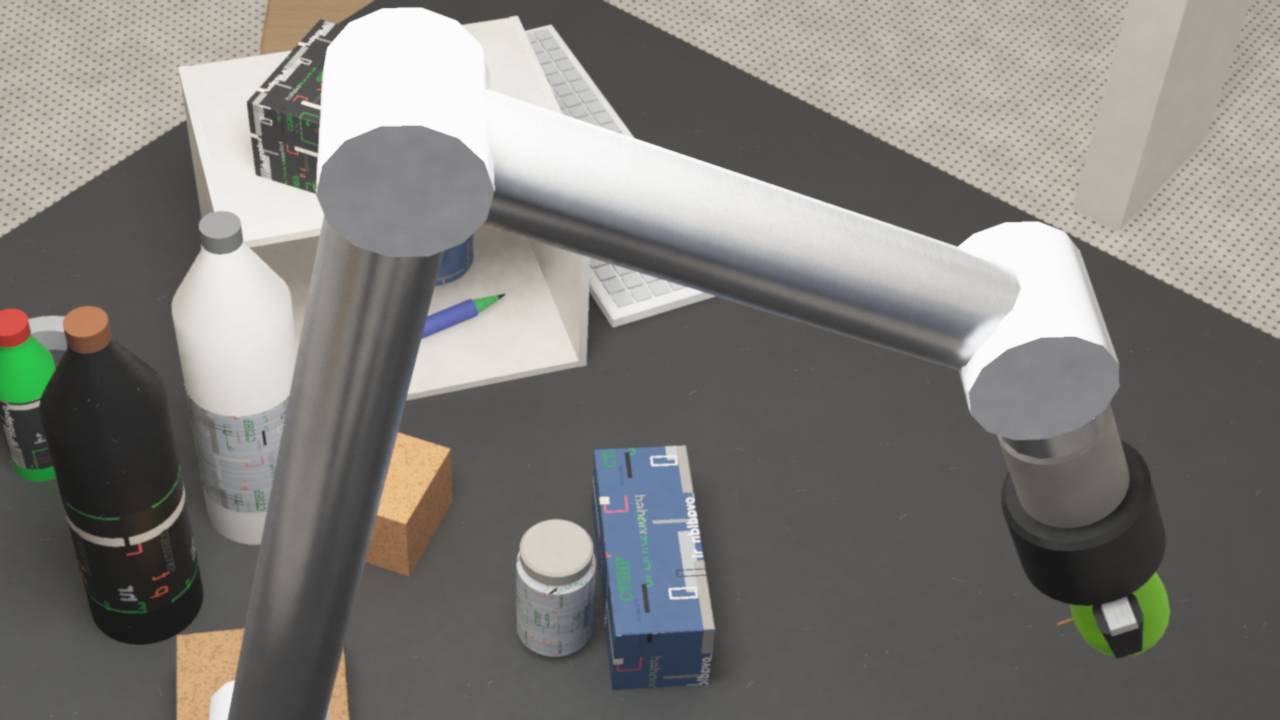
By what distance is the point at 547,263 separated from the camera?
1.79 metres

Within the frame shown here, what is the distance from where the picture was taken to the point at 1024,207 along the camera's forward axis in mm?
3189

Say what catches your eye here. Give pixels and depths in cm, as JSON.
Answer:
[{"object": "box", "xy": [651, 568], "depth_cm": 150.3}, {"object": "bottle", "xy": [23, 396], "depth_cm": 155.8}]

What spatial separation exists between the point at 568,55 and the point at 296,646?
3.514 ft

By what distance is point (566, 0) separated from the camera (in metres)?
2.14

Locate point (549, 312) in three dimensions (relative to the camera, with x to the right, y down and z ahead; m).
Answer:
(-0.083, -0.044, 1.788)

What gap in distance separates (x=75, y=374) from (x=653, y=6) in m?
2.33

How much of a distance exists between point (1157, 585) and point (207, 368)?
70.4 centimetres

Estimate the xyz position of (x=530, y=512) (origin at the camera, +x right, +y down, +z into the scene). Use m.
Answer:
(-0.092, 0.128, 1.631)

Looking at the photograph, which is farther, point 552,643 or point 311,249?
point 311,249

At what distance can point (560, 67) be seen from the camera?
2030mm

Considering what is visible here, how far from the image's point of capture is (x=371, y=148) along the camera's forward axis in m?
0.83

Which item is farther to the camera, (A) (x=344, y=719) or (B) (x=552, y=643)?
(B) (x=552, y=643)

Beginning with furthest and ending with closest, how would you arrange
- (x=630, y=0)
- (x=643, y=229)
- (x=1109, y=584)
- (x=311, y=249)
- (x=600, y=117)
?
(x=630, y=0), (x=600, y=117), (x=311, y=249), (x=1109, y=584), (x=643, y=229)

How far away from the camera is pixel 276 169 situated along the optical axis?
1.57 m

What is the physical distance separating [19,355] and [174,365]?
20.5cm

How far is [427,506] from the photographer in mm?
1571

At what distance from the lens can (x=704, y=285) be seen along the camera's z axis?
928 millimetres
